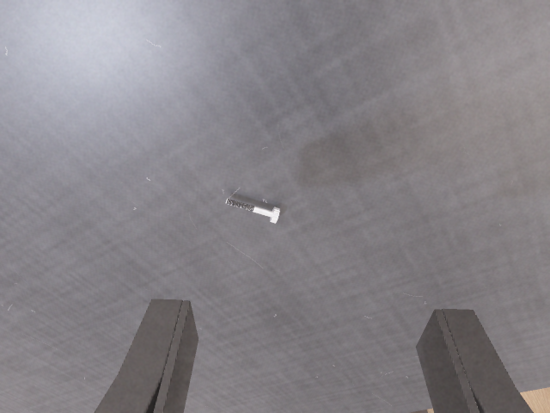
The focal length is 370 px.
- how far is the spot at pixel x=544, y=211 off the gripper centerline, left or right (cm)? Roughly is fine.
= 11 right
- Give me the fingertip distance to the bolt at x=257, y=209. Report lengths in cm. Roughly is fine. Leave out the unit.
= 7
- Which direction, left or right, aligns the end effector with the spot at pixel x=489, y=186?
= right
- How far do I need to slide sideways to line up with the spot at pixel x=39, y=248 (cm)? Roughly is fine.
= 14 left
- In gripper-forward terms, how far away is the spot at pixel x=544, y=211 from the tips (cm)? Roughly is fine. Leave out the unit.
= 6
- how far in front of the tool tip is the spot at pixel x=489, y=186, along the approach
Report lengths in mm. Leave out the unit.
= 66
